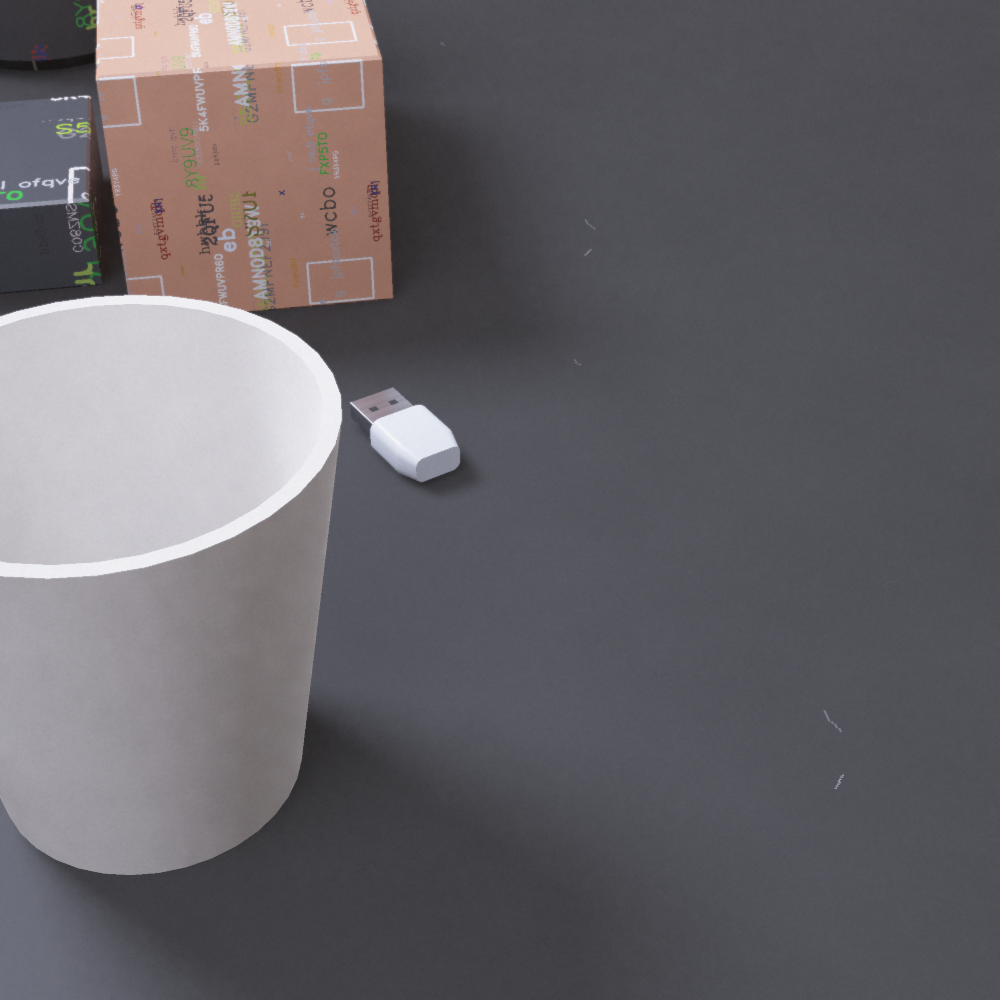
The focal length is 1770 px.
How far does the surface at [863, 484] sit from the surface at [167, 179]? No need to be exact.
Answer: Roughly 18 centimetres.
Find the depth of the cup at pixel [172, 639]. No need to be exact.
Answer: Roughly 27 centimetres.
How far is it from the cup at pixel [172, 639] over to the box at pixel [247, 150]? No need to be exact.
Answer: Roughly 20 centimetres.
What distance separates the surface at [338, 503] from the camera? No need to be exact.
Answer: Roughly 40 centimetres.
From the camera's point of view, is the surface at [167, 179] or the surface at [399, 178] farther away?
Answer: The surface at [399, 178].
